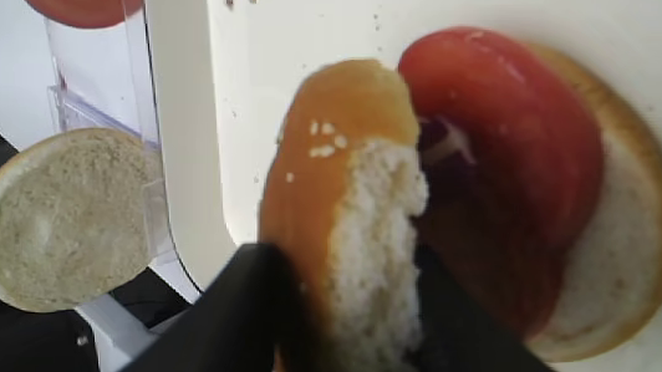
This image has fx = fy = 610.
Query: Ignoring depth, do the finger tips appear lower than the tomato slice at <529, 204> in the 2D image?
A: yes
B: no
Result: A
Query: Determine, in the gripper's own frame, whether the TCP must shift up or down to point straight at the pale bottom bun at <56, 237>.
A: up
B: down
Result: B
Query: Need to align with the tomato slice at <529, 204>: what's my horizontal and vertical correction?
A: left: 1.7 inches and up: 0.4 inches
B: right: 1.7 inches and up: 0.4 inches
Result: B
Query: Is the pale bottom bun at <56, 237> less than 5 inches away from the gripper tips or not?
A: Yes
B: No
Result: B
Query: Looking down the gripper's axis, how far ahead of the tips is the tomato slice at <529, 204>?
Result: 0.7 inches
